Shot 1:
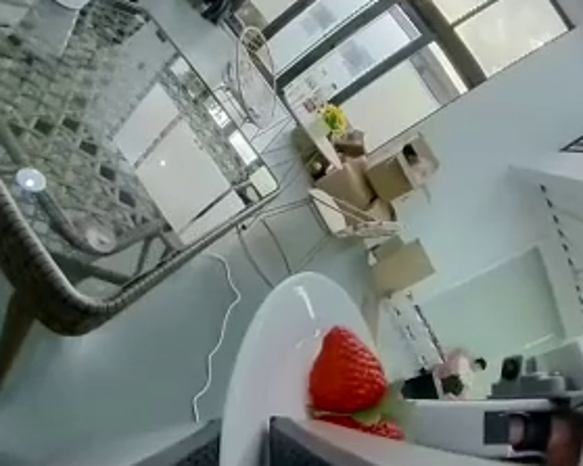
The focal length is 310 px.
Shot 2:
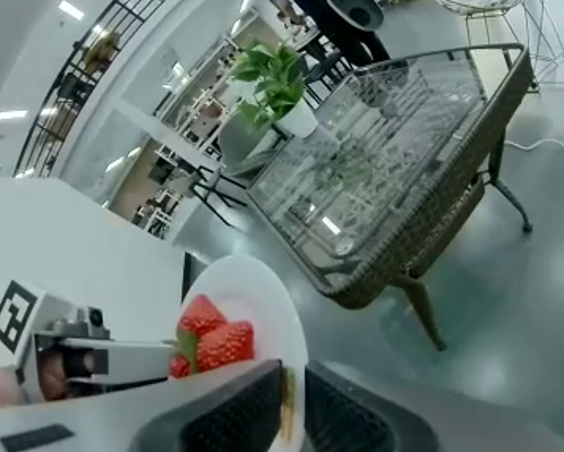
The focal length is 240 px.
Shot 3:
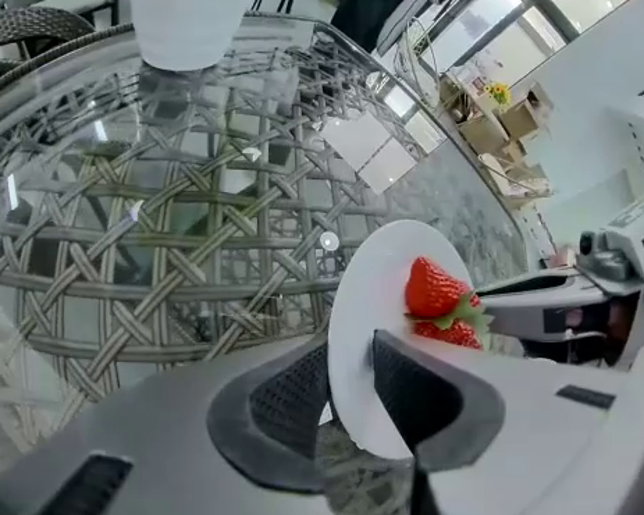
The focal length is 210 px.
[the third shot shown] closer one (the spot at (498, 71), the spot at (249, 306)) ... spot at (249, 306)
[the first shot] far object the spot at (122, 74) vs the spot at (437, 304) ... spot at (437, 304)
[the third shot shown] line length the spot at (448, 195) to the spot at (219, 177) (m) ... 0.3
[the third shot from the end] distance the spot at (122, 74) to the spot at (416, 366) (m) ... 5.2
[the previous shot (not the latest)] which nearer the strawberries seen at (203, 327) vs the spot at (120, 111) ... strawberries seen at (203, 327)
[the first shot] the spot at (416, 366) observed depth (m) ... 4.6
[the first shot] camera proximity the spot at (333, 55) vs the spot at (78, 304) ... spot at (78, 304)
